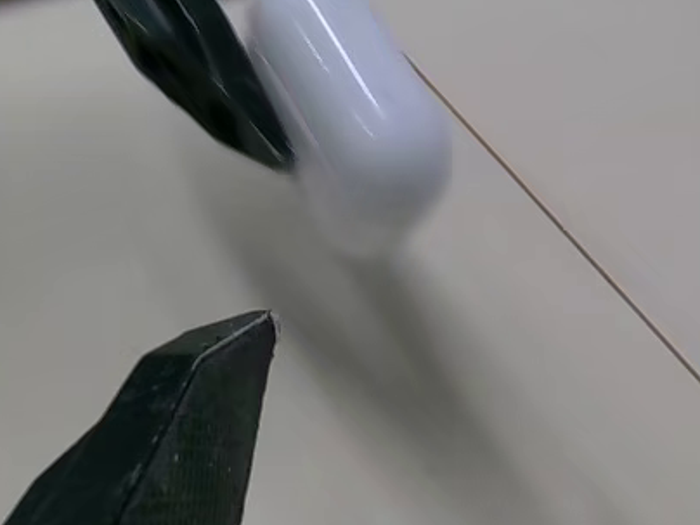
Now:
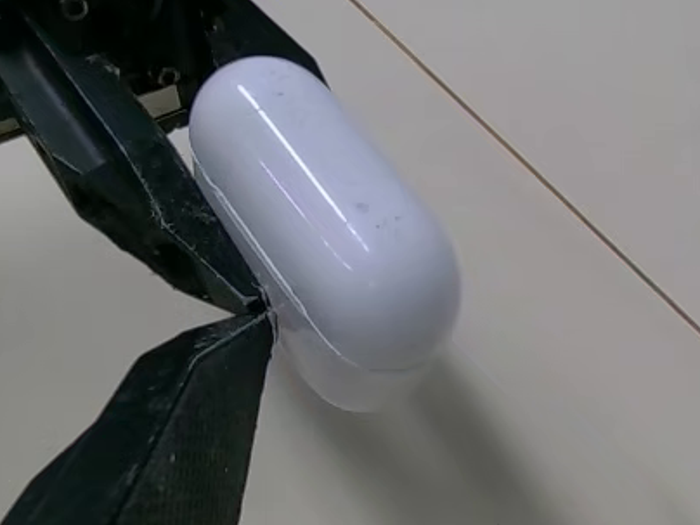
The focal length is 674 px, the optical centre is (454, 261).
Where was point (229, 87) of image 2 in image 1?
moved
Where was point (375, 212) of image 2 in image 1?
moved
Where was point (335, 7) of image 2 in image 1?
out of view
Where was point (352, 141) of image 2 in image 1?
moved
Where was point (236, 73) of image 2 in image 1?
moved
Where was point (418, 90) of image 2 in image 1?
hidden
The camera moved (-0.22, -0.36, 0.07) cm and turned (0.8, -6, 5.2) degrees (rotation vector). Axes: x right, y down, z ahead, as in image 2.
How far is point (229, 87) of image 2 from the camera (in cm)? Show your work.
Same point in image 1: it moved, so can't triangulate
Depth by eye ~ 9.9 cm
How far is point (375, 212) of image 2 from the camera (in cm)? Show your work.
Same point in image 1: it moved, so can't triangulate
Depth by eye ~ 9.1 cm
